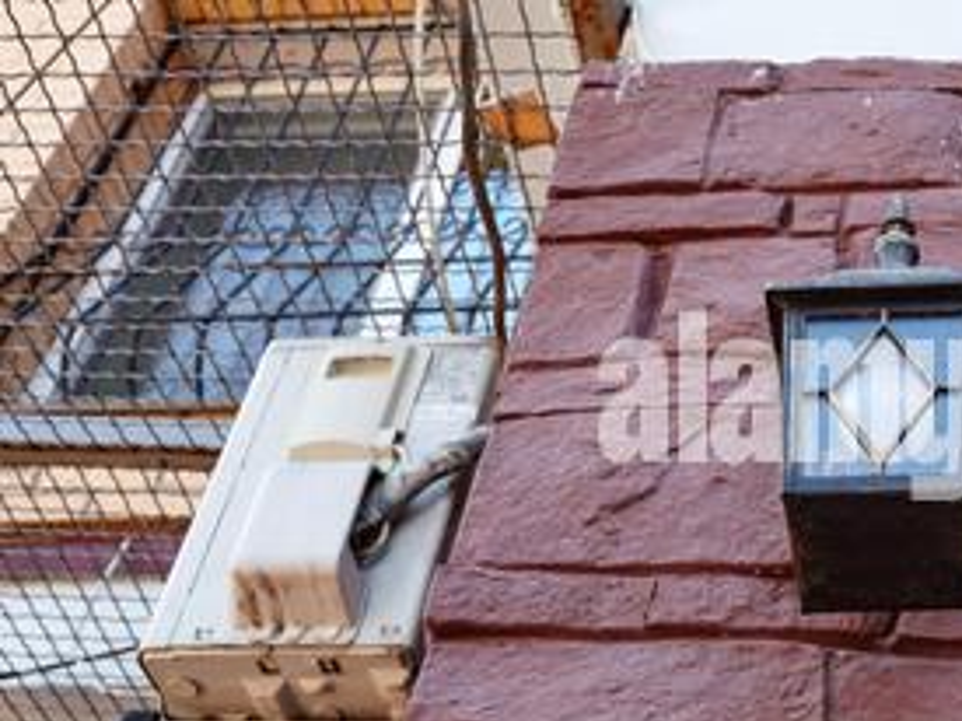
The z-distance from the camera to the vintage street lamp is 2.23 meters.
